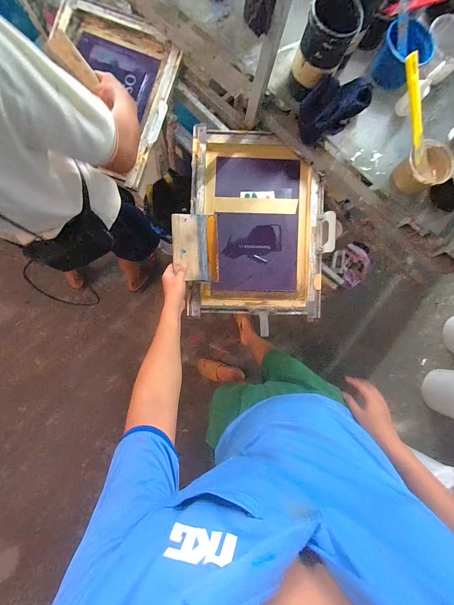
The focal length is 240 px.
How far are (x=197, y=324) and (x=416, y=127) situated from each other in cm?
115.3

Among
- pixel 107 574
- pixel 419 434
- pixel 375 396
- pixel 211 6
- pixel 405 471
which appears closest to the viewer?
pixel 107 574

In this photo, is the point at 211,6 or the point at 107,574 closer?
the point at 107,574

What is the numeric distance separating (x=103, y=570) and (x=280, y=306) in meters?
0.616

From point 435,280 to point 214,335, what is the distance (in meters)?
1.284

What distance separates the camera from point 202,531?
225mm

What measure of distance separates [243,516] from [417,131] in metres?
0.793

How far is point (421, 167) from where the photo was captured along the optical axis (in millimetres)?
597

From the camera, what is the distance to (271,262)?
0.757 m

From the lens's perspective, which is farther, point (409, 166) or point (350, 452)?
point (409, 166)

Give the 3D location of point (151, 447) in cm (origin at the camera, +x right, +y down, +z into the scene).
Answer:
(-10.1, 19.3, 32.3)

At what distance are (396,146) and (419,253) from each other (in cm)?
30.2

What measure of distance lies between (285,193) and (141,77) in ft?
1.758

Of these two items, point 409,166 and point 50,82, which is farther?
point 409,166

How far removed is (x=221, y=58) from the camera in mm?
651

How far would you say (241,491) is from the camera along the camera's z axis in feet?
0.862

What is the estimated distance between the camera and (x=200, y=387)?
132.6 centimetres

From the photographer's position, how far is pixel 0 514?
1233mm

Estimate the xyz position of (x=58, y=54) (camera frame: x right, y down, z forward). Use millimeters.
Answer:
(-367, -541, 531)

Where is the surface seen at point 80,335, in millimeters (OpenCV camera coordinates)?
(-731, 164, 1217)

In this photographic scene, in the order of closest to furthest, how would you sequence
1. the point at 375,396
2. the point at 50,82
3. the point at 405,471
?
the point at 50,82 < the point at 405,471 < the point at 375,396

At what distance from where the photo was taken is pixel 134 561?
20.7 cm

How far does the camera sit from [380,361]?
5.022ft
